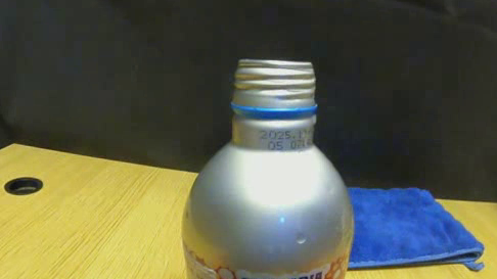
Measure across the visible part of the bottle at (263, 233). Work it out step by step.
Actual size ≈ 5.6 cm
Edge pixels: (182, 233), (352, 233)
Size in the image = 352 - 182 = 170 px
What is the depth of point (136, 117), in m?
0.44
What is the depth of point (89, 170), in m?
0.44
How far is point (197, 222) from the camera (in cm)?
10.0
